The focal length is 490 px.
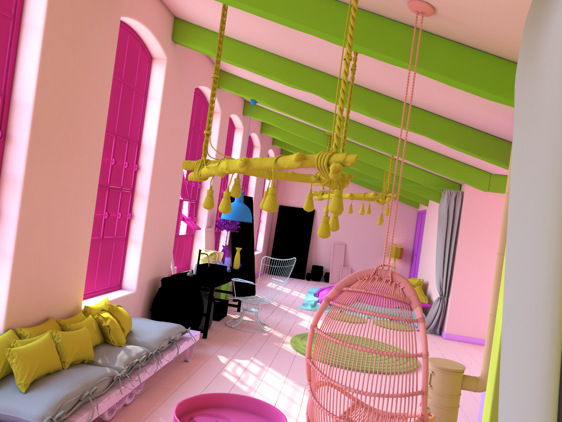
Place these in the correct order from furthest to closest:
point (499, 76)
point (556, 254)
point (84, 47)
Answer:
1. point (84, 47)
2. point (499, 76)
3. point (556, 254)

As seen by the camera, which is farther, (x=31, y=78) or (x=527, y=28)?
(x=31, y=78)

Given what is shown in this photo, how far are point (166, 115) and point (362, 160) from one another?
15.3 ft

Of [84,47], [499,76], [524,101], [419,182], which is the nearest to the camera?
[524,101]

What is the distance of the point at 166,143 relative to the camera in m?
6.29

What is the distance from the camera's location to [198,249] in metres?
8.56

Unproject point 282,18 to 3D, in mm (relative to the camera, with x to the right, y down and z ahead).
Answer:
(11, -1534, 3783)

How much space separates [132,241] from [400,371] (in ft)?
12.7

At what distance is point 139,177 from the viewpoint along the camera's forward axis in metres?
6.00

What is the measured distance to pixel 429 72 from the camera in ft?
11.9

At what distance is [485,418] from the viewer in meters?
2.67

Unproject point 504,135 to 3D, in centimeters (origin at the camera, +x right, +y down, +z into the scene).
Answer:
(245, -88, 533)

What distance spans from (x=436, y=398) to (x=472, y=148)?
9.38 ft

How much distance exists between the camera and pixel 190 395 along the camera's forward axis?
4.77 metres

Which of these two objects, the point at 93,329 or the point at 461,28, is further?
the point at 93,329

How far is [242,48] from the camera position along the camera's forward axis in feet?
19.3

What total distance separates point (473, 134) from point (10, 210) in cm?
469

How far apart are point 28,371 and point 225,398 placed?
5.28 feet

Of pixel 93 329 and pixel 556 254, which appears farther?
pixel 93 329

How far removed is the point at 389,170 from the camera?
8701mm

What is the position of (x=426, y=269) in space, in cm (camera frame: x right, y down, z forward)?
(362, 132, 1214)

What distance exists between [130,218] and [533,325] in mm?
5270

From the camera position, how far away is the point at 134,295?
5.93 meters
